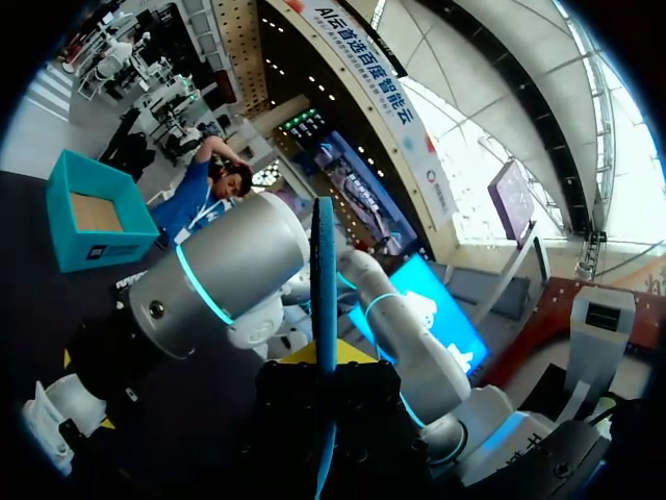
Depth to pixel (475, 281), please. Report lengths in meters. Just the number.
=> 2.80
the depth at pixel (378, 147)? Report lengths in meters. Just the number.
=> 6.72
How far is pixel (330, 73) from me, looking through this camera? Report lengths in meters. Just the number.
=> 5.26
Not the pixel distance, the real one: how far is pixel (475, 281) from pixel (378, 147)? Report lengths in meters. Just the number.
=> 5.66
For this image, determine the depth of pixel (449, 115). Report lengths in meters. Just the number.
=> 5.22
What distance separates pixel (377, 117) from the camera? Report lengths in meters. Just the number.
=> 5.97
In this picture, how far from the camera is pixel (443, 269)? Report lengths in meters. Just the number.
=> 3.79
